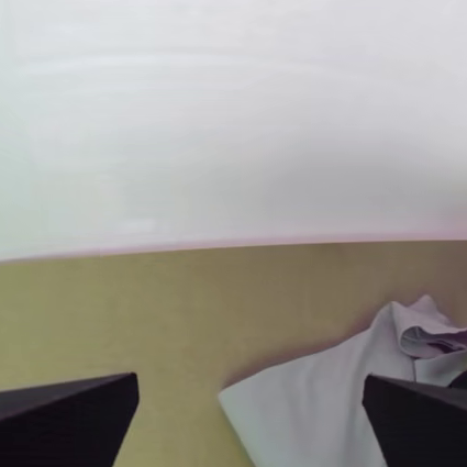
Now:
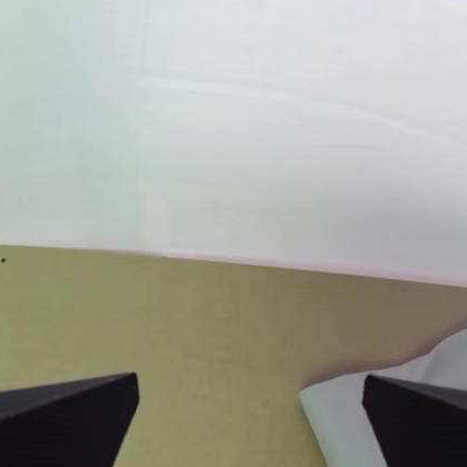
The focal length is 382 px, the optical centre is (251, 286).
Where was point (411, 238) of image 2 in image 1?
[337, 197]
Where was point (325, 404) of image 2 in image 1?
[250, 404]
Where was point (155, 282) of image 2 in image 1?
[54, 290]
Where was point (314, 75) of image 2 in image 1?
[180, 29]
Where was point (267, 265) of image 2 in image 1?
[175, 249]
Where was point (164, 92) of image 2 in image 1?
[14, 86]
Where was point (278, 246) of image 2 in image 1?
[183, 227]
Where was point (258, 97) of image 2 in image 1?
[119, 67]
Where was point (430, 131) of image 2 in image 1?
[339, 73]
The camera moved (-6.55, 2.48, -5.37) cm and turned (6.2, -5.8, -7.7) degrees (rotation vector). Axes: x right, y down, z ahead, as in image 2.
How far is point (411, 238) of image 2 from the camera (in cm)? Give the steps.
Match in image 1: (337, 197)
Lens distortion: too large to triangulate
Depth: about 53.2 cm
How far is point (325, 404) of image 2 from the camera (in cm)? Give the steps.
Match in image 1: (250, 404)
Lens distortion: too large to triangulate
Depth: about 39.0 cm
